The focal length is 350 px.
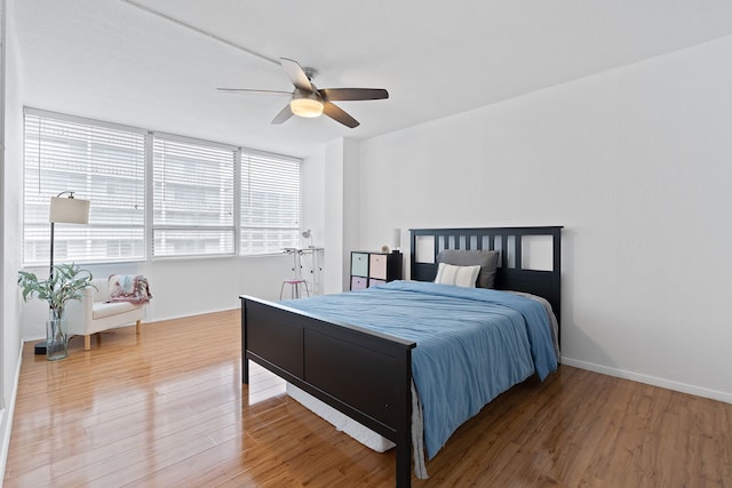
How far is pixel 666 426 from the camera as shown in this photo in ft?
7.29

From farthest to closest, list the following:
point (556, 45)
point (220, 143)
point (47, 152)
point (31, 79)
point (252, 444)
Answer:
1. point (220, 143)
2. point (47, 152)
3. point (31, 79)
4. point (556, 45)
5. point (252, 444)

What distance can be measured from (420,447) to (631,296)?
96.0 inches

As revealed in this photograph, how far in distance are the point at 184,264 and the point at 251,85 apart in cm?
300

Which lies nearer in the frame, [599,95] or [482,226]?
[599,95]

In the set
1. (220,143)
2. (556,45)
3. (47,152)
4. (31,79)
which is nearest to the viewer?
(556,45)

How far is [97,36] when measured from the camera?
2562mm

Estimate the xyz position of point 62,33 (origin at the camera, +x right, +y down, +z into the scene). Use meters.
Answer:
(-2.22, -1.54, 2.53)

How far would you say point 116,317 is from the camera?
386cm

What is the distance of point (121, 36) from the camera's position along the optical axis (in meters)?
2.56

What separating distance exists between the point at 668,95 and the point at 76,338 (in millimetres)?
6322

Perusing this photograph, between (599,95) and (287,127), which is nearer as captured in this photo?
(599,95)

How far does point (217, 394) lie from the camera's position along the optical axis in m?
2.64

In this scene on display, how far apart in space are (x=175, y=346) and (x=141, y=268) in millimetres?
1652

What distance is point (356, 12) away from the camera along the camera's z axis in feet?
7.54

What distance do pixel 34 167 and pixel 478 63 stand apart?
4.90 m

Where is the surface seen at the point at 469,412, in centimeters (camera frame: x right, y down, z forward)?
(58, 94, 193)

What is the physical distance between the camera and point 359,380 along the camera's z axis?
187 cm

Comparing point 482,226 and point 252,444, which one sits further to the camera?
point 482,226

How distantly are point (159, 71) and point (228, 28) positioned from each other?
106 centimetres

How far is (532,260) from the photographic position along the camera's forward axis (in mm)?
3486

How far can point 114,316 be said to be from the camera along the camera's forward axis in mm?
3846

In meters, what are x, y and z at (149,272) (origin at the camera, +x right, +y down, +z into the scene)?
(-3.01, 0.40, 4.82)
